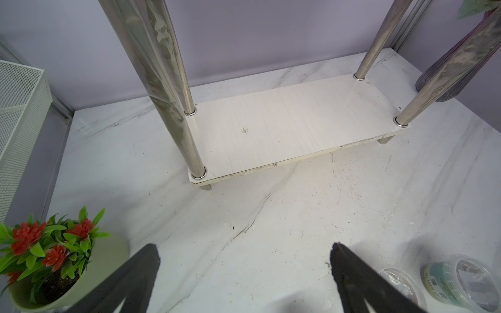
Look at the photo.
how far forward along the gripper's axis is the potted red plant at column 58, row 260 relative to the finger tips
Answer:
7.7 centimeters
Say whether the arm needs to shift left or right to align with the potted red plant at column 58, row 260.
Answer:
left
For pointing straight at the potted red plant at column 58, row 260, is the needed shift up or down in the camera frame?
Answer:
down
